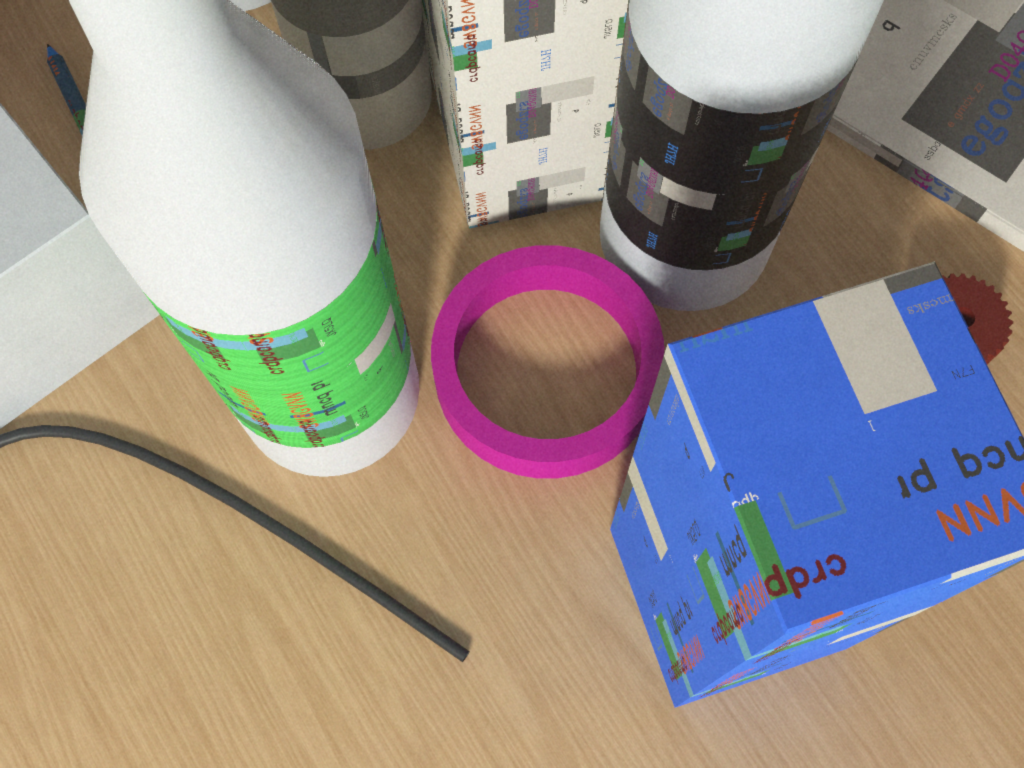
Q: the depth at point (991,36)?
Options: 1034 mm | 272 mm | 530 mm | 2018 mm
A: 530 mm
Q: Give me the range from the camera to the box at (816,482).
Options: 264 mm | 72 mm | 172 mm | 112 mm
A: 264 mm
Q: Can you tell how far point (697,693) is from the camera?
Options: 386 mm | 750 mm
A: 386 mm
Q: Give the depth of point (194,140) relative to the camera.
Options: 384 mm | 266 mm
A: 266 mm
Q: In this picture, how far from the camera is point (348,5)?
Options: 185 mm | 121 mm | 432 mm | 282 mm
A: 432 mm
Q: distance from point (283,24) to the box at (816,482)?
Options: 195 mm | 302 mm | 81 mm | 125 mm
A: 302 mm
